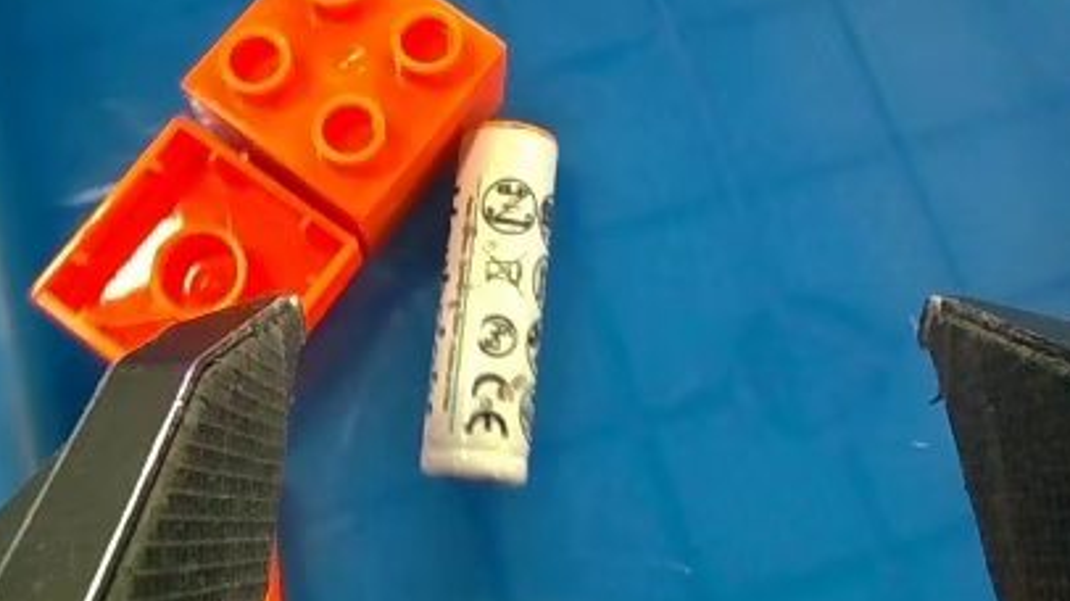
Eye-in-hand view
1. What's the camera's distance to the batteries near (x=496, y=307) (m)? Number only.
0.136
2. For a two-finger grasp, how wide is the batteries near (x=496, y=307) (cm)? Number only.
1.4
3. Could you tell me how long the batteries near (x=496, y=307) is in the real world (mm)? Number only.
48
